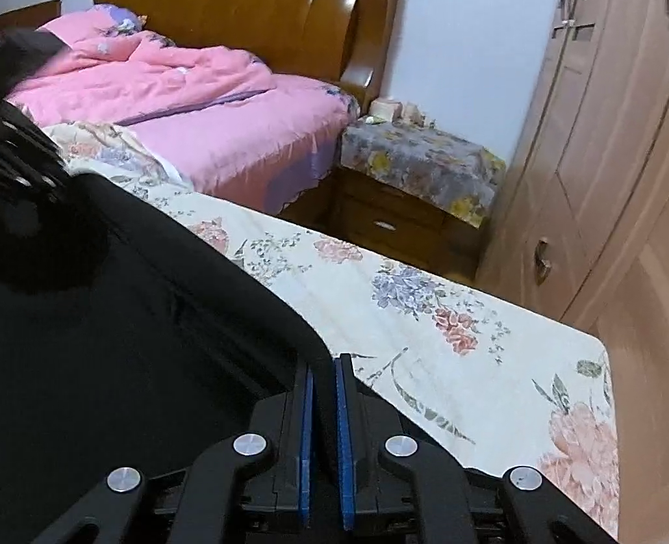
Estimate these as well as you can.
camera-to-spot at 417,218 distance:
1.42 metres
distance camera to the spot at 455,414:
0.26 metres
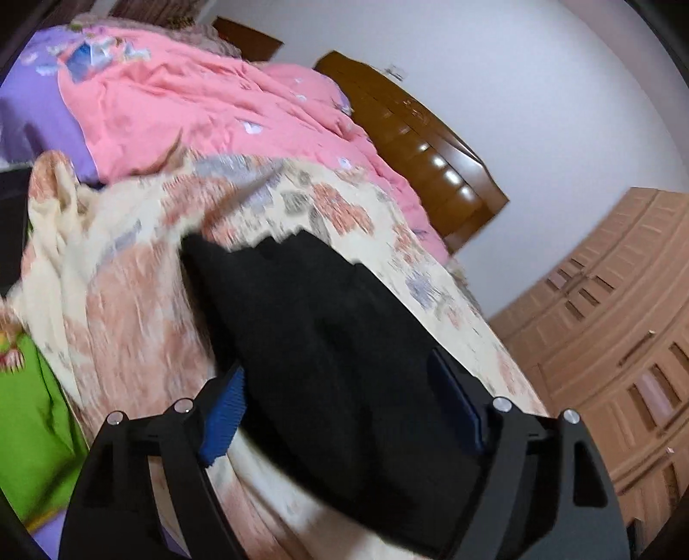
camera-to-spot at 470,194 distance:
1.55 metres
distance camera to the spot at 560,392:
0.77 metres
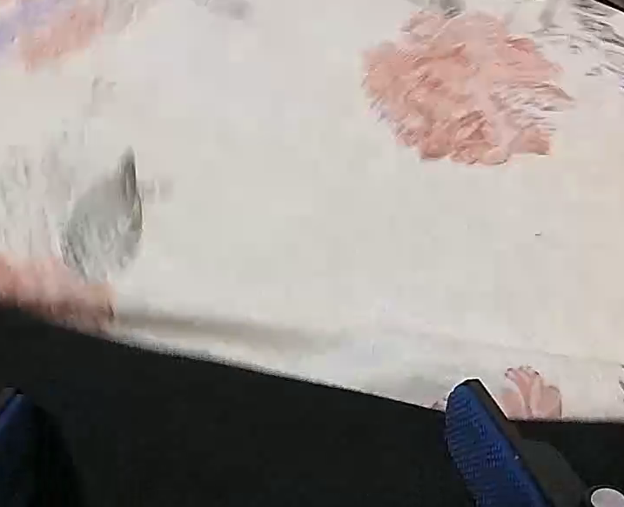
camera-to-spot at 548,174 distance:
0.18 metres
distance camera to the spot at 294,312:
0.15 metres
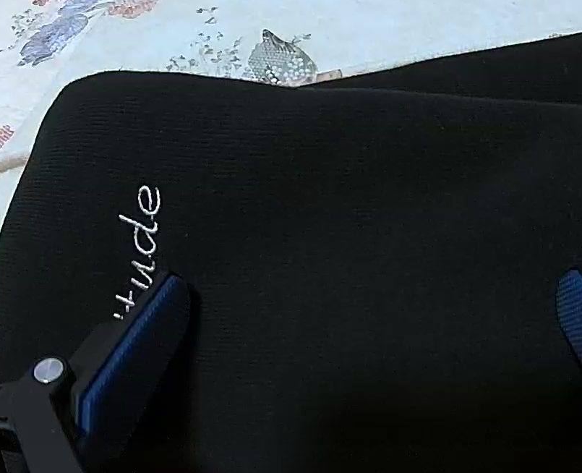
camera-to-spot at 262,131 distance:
0.13 metres
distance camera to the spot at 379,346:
0.11 metres
